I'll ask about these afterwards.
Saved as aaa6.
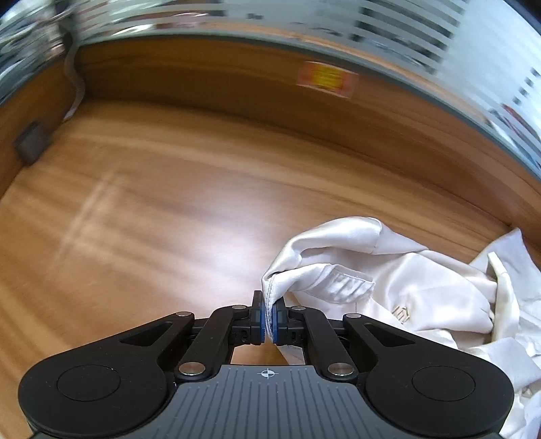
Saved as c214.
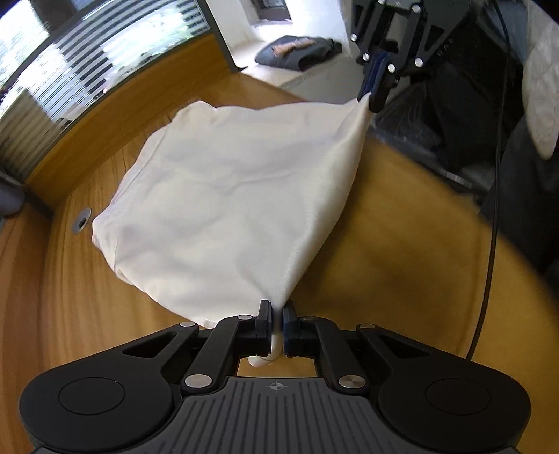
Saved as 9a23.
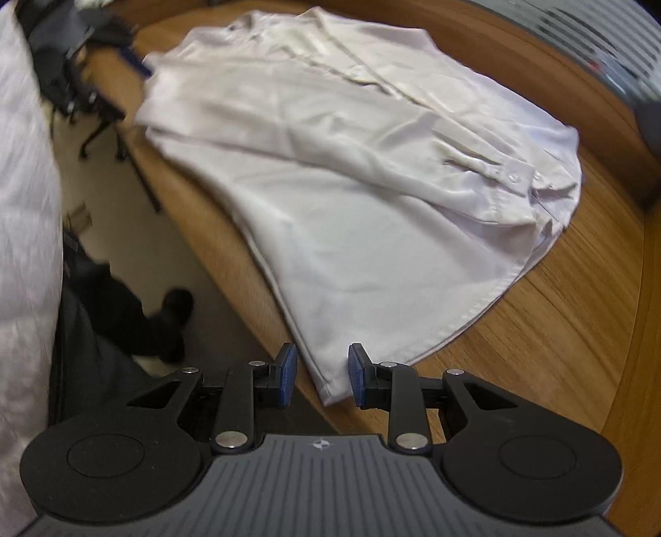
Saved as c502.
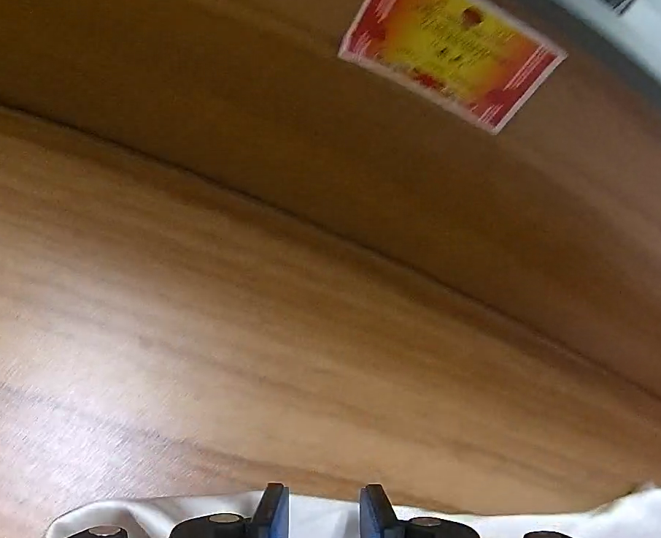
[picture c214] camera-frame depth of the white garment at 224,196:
23.1 centimeters
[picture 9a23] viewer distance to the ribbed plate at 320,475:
4.9 centimeters
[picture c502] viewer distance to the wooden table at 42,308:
18.0 centimeters
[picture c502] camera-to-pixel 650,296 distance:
23.6 centimeters
